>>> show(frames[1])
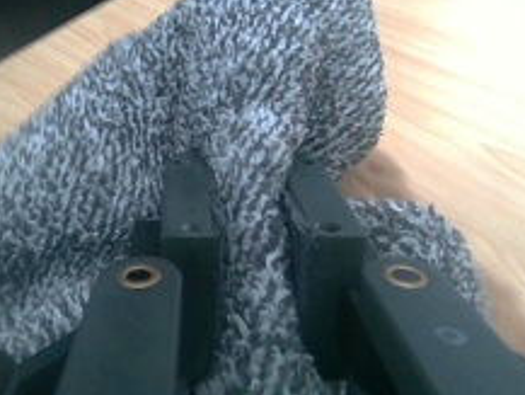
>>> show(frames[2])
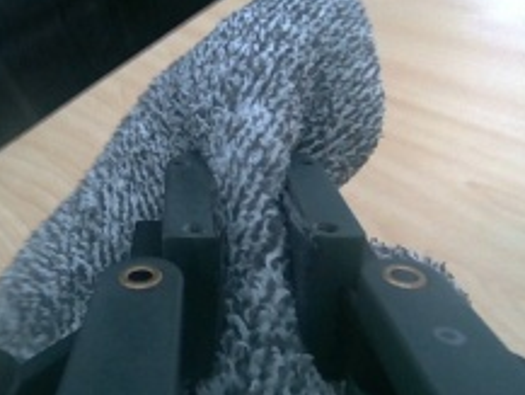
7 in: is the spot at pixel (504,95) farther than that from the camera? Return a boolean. True
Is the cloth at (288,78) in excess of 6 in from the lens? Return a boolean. False
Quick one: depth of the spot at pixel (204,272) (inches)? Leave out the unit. 3.1
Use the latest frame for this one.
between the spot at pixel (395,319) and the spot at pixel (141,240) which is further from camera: spot at pixel (141,240)
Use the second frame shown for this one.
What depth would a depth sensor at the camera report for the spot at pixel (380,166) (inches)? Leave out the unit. 13.4
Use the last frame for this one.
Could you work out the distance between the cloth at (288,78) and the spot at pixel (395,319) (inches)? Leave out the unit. 2.0
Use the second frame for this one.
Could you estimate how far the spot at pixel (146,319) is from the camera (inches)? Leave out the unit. 2.5
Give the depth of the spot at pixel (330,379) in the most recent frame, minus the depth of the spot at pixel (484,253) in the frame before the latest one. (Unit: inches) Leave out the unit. -6.7
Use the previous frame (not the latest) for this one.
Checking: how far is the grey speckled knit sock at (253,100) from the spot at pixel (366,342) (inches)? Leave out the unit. 1.8
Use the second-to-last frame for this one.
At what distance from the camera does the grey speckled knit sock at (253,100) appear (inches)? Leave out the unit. 3.7
